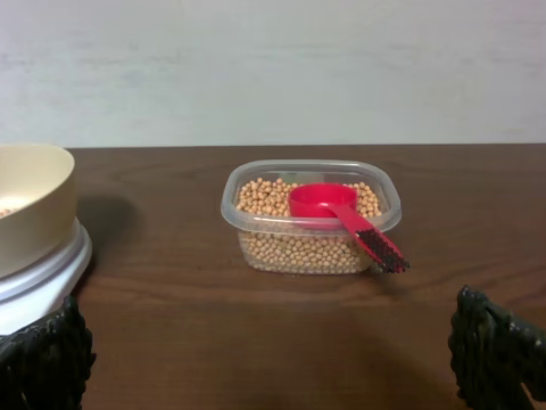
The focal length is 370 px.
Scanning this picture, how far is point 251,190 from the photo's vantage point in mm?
377

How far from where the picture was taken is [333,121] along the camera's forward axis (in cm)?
59.9

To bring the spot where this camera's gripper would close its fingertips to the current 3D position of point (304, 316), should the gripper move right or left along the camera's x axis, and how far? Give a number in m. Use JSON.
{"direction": "right", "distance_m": 0.029}

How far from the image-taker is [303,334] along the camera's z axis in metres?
0.293

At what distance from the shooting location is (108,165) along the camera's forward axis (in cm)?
56.3

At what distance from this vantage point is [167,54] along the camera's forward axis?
54.1cm

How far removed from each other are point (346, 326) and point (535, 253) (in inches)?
8.77

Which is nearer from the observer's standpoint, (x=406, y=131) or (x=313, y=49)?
(x=313, y=49)

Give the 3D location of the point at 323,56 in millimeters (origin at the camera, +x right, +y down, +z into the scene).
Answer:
(75, -220, 546)

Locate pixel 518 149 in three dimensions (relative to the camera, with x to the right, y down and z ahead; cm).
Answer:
(39.0, -8.8, 59.4)

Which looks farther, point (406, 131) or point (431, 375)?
point (406, 131)

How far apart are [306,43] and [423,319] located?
40.9cm

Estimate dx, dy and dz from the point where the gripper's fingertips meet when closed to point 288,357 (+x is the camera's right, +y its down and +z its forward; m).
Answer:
(0.014, 0.079, 0.181)

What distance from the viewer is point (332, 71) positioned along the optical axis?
558 millimetres

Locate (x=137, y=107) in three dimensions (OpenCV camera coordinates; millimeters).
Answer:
(-218, -156, 582)

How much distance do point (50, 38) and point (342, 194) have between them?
19.25 inches

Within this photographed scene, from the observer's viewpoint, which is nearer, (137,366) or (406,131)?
(137,366)

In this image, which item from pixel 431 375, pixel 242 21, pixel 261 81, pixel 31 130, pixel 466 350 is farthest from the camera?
pixel 31 130

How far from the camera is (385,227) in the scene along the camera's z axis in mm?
302

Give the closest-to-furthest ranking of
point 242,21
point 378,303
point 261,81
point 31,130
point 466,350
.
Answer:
point 466,350 → point 378,303 → point 242,21 → point 261,81 → point 31,130

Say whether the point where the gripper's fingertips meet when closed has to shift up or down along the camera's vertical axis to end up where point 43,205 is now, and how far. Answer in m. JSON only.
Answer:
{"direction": "up", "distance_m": 0.034}

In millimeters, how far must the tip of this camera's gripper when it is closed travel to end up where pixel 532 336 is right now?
58

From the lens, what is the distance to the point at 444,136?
61.3 centimetres

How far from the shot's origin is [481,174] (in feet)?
1.713

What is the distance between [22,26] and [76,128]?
159 millimetres

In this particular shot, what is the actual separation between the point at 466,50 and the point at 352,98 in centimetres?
17.5

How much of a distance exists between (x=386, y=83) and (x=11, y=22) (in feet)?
1.829
